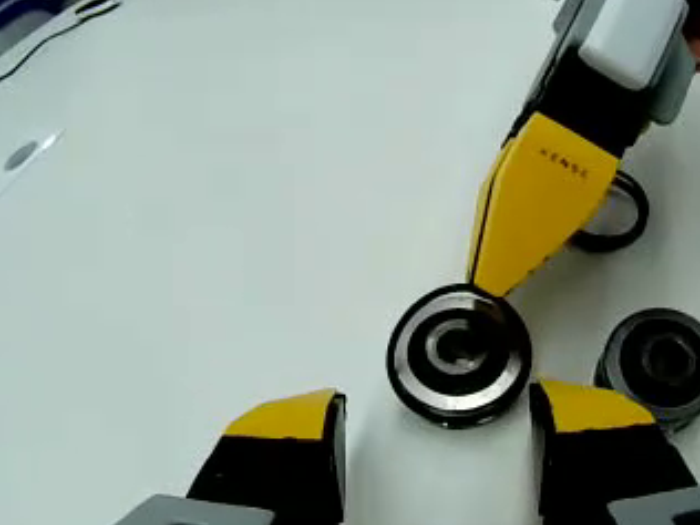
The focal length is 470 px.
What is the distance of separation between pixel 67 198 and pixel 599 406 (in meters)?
0.318

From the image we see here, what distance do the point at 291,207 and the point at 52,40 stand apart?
2.260 ft

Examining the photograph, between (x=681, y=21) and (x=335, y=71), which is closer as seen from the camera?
(x=681, y=21)

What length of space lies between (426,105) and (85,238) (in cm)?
21.7

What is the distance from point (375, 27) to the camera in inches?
13.49

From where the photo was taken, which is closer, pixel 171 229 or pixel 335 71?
pixel 171 229

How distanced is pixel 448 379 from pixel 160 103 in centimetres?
31.0

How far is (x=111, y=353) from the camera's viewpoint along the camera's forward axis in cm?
19.0

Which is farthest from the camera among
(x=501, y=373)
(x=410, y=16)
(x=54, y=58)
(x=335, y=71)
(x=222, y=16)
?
(x=54, y=58)

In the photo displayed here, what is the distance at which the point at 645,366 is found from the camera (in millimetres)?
118

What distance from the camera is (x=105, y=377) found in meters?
0.182

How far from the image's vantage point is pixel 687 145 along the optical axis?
0.193 metres

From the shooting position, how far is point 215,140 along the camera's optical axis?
27.8 cm

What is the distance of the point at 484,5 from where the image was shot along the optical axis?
1.117 ft

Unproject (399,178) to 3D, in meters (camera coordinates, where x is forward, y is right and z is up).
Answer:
(0.222, 0.024, 0.041)

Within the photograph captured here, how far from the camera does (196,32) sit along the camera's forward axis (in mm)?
430

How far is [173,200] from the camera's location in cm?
25.0

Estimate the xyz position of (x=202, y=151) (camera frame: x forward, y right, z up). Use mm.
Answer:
(273, -92, 64)

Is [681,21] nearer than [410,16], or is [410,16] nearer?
[681,21]

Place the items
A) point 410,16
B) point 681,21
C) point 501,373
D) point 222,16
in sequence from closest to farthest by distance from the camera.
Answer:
point 681,21, point 501,373, point 410,16, point 222,16

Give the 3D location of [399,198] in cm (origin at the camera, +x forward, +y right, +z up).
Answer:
(21.4, 2.3, 3.0)

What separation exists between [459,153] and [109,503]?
0.225 meters

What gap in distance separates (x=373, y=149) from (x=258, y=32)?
0.230 meters
